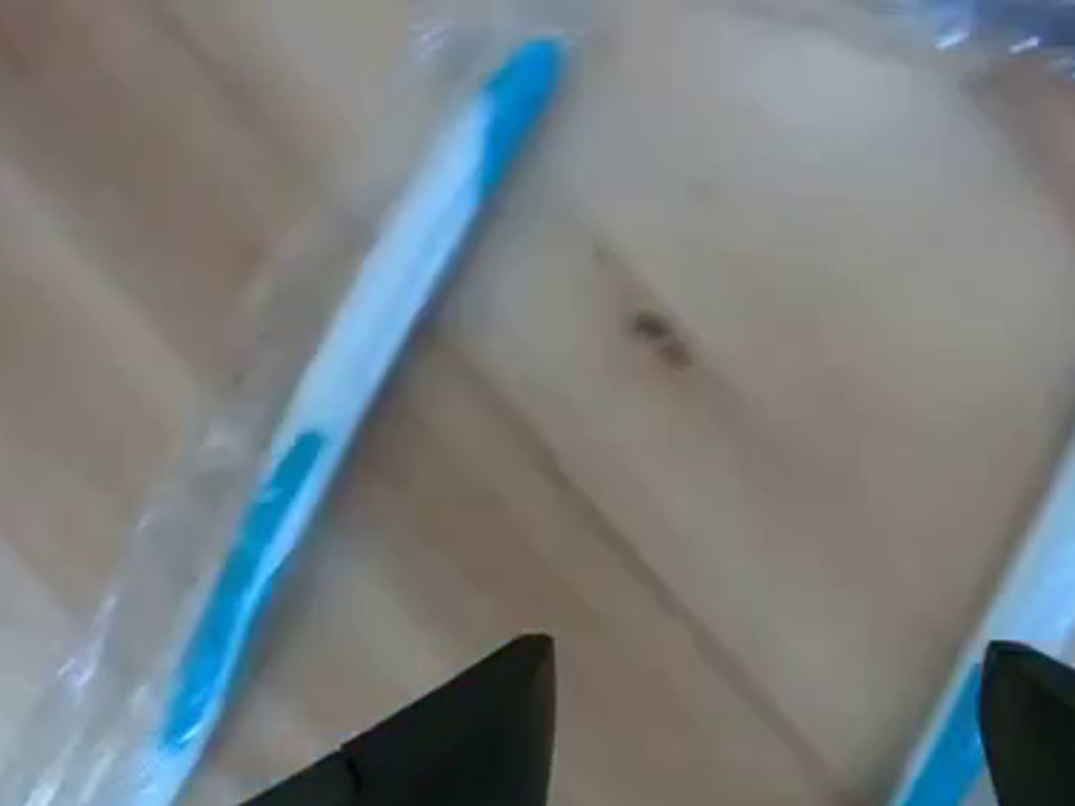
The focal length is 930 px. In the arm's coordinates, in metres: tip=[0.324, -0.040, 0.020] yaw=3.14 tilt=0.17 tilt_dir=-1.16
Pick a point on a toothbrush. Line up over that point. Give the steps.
Toothbrush: at (476, 144)
Spot straight below the gripper: (765, 597)
Error right in the picture ≈ -0.040 m
Error up in the picture ≈ 0.064 m
Picture right, in the arm's axes = (cos(yaw), sin(yaw)) = (cos(3.14), sin(3.14)) = (-1.000, 0.002)
Picture up, in the arm's axes = (-sin(yaw), cos(yaw)) = (-0.002, -1.000)
Move = error right · picture right + error up · picture up = -0.040 · (-1.000, 0.002) + 0.064 · (-0.002, -1.000) = (0.040, -0.064) m
Target = tip + move = (0.324, -0.040) + (0.040, -0.064) = (0.364, -0.104) m
Distance to move = √(0.040² + (-0.064)²) = 0.075 m
Lined up before moving (within 0.02 m)? 0.075 ≥ 0.02, so no
